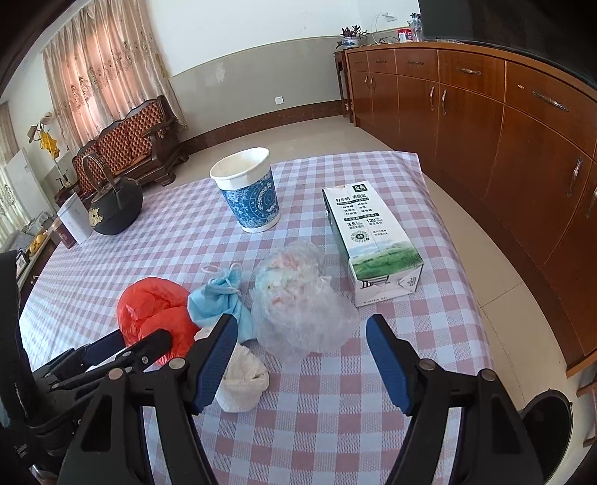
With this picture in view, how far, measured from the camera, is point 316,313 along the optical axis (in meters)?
0.146

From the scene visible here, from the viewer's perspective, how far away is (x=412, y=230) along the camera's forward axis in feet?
0.729

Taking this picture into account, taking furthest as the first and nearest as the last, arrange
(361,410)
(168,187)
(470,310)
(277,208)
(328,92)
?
1. (328,92)
2. (168,187)
3. (277,208)
4. (470,310)
5. (361,410)

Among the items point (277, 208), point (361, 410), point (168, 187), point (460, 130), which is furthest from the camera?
point (168, 187)

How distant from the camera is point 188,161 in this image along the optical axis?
6.781 ft

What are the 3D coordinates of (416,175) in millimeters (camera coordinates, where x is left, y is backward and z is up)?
(-192, -331, 135)

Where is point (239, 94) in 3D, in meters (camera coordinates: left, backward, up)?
(0.638, -1.874, 1.674)

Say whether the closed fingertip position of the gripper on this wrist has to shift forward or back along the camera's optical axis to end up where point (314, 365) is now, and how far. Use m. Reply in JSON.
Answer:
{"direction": "forward", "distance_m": 0.024}

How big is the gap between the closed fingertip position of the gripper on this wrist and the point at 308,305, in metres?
0.018

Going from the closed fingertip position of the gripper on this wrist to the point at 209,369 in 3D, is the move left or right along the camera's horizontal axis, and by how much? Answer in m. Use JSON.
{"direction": "left", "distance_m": 0.037}

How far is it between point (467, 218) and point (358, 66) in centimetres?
140.4

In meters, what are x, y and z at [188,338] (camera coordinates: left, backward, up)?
(0.088, -0.156, -0.064)

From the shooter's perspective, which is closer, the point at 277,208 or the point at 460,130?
the point at 277,208

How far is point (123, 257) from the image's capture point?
0.308 metres

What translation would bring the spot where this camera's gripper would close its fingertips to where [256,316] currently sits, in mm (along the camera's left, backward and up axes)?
(31, -22, -4)

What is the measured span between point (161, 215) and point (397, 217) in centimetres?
40.2

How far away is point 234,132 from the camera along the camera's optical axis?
2.168 metres

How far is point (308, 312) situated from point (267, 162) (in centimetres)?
15.6

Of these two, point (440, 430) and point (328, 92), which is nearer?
point (440, 430)

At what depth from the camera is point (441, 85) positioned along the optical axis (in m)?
0.649

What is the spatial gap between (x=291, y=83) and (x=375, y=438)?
8.524ft

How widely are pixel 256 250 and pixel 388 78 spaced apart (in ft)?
4.719

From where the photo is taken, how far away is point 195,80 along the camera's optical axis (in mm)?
1638

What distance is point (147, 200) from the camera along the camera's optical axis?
44.6 cm

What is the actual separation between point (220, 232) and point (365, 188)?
0.616 ft

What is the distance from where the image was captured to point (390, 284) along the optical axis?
160 mm
